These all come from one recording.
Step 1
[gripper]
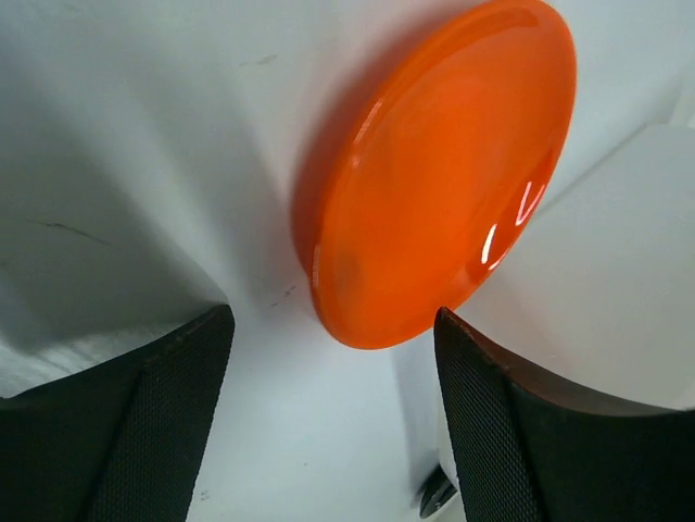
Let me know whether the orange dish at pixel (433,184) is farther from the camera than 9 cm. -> yep
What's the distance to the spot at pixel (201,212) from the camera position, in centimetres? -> roughly 11.9 cm
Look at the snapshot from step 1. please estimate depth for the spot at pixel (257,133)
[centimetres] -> roughly 11.7 cm
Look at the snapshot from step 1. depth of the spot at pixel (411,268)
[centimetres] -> roughly 20.1 cm
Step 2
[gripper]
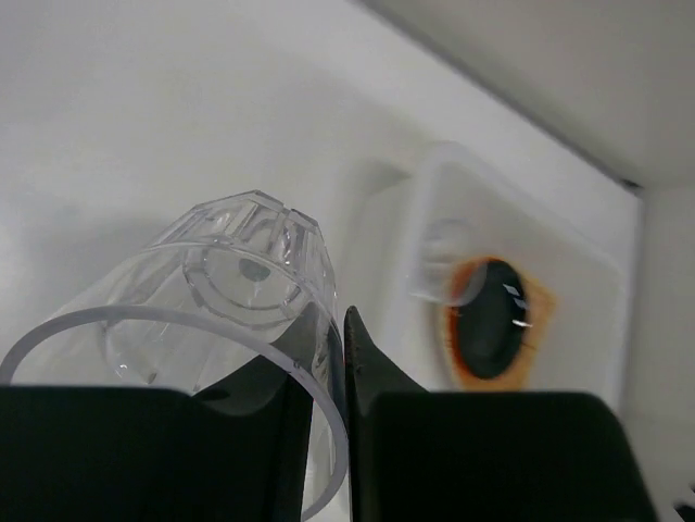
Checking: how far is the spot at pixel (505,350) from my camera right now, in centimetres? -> roughly 55.5 cm
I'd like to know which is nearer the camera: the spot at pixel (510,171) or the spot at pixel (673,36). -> the spot at pixel (673,36)
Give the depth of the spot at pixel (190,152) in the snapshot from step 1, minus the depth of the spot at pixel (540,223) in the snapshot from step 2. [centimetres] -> -33.7 cm
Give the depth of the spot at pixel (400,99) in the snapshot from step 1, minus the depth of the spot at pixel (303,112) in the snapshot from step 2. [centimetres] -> -27.0 cm
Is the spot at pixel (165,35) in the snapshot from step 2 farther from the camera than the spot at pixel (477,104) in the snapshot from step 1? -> yep
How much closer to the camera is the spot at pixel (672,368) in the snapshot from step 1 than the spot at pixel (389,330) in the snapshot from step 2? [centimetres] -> 14.2 cm
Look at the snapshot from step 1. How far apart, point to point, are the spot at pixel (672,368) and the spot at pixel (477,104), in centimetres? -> roughly 13.9 cm
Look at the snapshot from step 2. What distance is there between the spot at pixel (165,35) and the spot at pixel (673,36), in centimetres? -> roughly 49.6 cm
